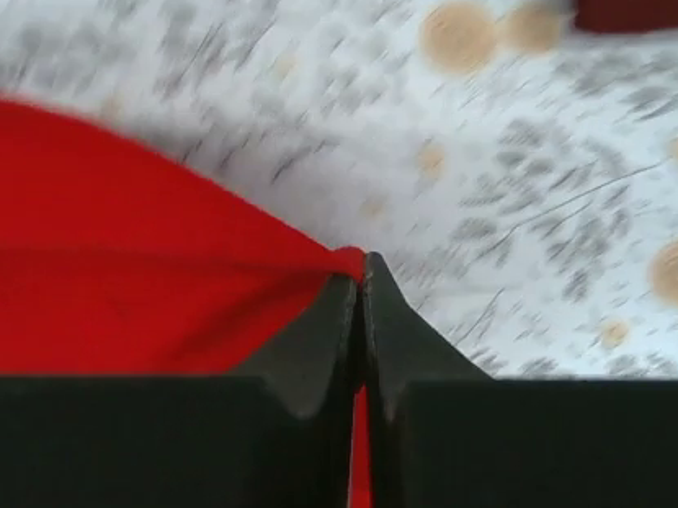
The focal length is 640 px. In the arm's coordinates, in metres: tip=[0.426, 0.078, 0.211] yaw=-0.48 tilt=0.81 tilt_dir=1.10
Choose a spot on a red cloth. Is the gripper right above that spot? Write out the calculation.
Red cloth: pixel (18, 242)
Spot straight below the gripper: (367, 199)
Gap right in the image ≈ -0.168 m
Gap up in the image ≈ -0.019 m
Image right, in the arm's axes = (cos(yaw), sin(yaw)) = (cos(-0.48), sin(-0.48)) = (0.887, -0.462)
Image up, in the arm's axes = (-sin(yaw), cos(yaw)) = (0.462, 0.887)
Move = gap right * image right + gap up * image up = -0.168 * (0.887, -0.462) + (-0.019) * (0.462, 0.887) = (-0.158, 0.061) m
New position = tip + move = (0.426, 0.078) + (-0.158, 0.061) = (0.268, 0.139) m
Distance to move = sqrt((-0.158)^2 + 0.061^2) = 0.169 m
Lined up (within 0.02 m)? 0.169 >= 0.02, so no
